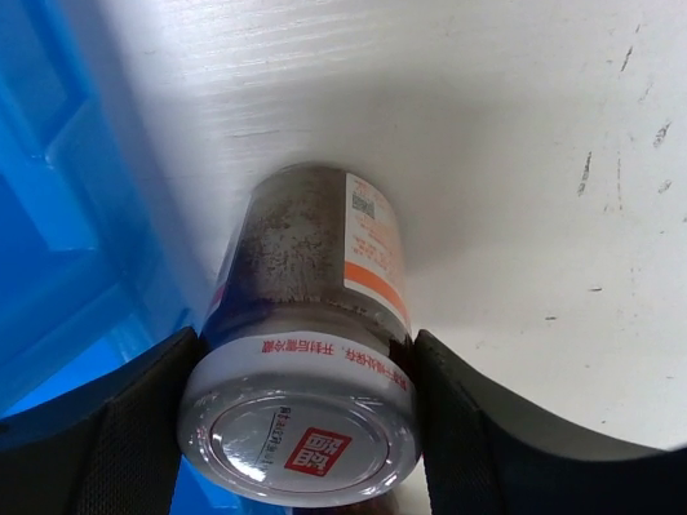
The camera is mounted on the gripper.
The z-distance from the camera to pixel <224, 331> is 123 mm.
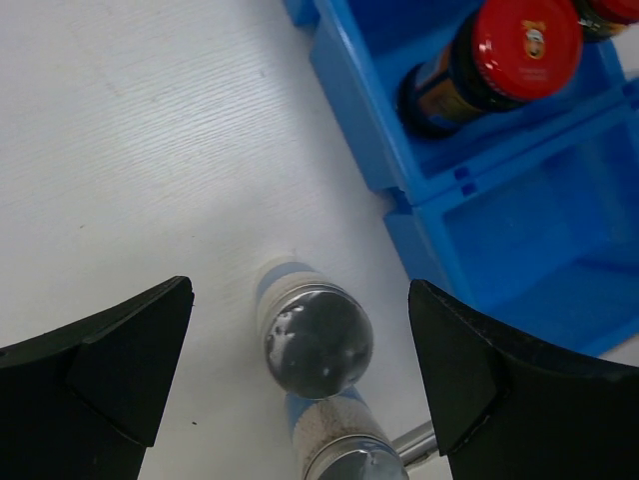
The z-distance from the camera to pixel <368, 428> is 225 mm.
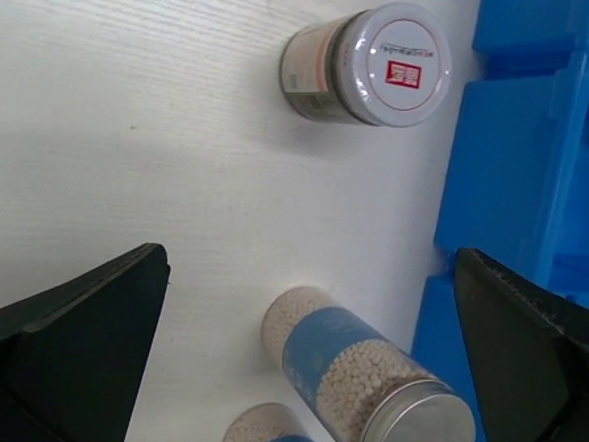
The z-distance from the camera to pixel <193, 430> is 353 mm.
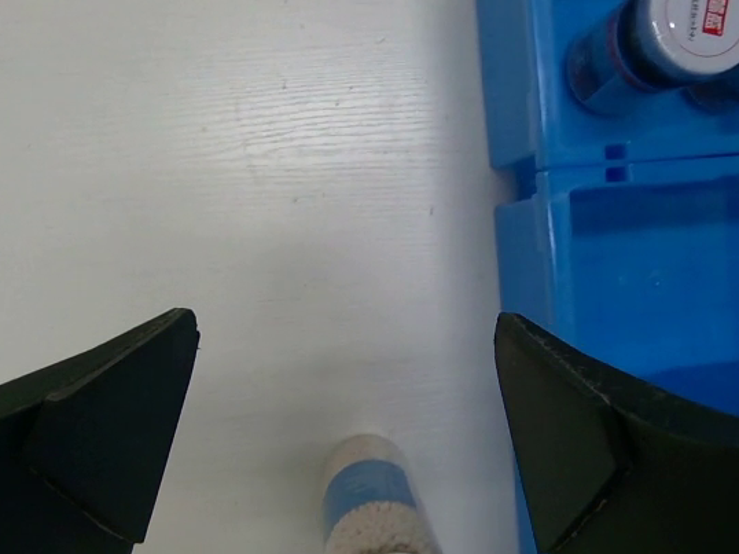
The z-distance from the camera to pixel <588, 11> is 359 mm.
